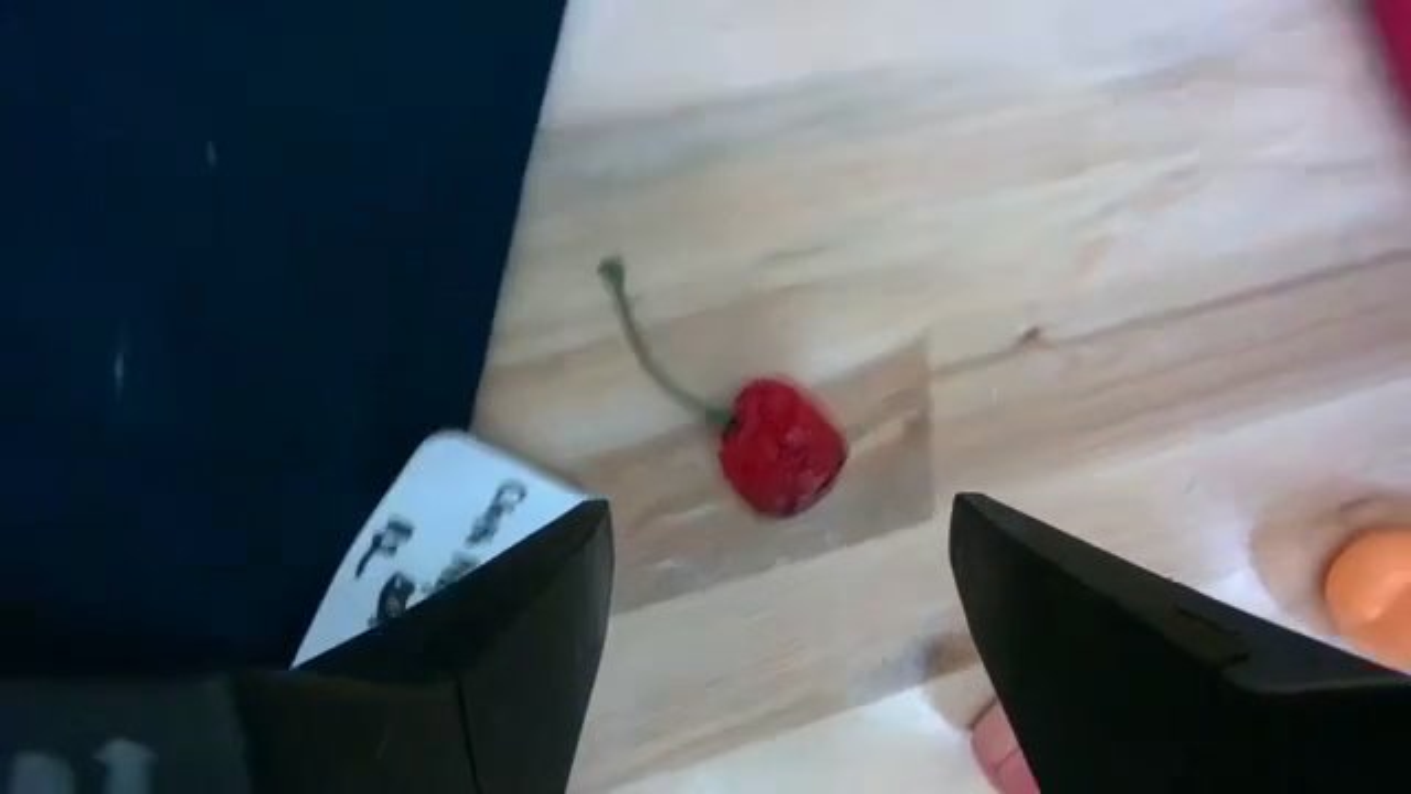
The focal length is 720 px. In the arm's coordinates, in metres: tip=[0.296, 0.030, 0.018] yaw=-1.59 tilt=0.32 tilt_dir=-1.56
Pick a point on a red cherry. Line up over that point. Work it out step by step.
Red cherry: pixel (783, 446)
Going straight down, the gripper lands at: (751, 495)
Offset right in the picture: about 0.005 m
Offset up in the picture: about 0.009 m
Picture right, in the arm's axes = (cos(yaw), sin(yaw)) = (cos(-1.59), sin(-1.59)) = (-0.019, -1.000)
Picture up, in the arm's axes = (-sin(yaw), cos(yaw)) = (1.000, -0.019)
Move = offset right * picture right + offset up * picture up = 0.005 * (-0.019, -1.000) + 0.009 * (1.000, -0.019) = (0.009, -0.005) m
Goal = tip + move = (0.296, 0.030) + (0.009, -0.005) = (0.305, 0.025) m
Distance to move = sqrt(0.009^2 + (-0.005)^2) = 0.010 m
Lined up to begin with (within 0.02 m)? 0.010 < 0.02, so yes
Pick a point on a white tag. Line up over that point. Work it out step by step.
White tag: pixel (431, 552)
Going straight down, the gripper lands at: (751, 495)
Offset right in the picture: about -0.052 m
Offset up in the picture: about -0.006 m
Picture right, in the arm's axes = (cos(yaw), sin(yaw)) = (cos(-1.59), sin(-1.59)) = (-0.019, -1.000)
Picture up, in the arm's axes = (-sin(yaw), cos(yaw)) = (1.000, -0.019)
Move = offset right * picture right + offset up * picture up = -0.052 * (-0.019, -1.000) + (-0.006) * (1.000, -0.019) = (-0.005, 0.052) m
Goal = tip + move = (0.296, 0.030) + (-0.005, 0.052) = (0.291, 0.082) m
Distance to move = sqrt((-0.005)^2 + 0.052^2) = 0.052 m
Lined up to begin with (within 0.02 m)? 0.052 >= 0.02, so no
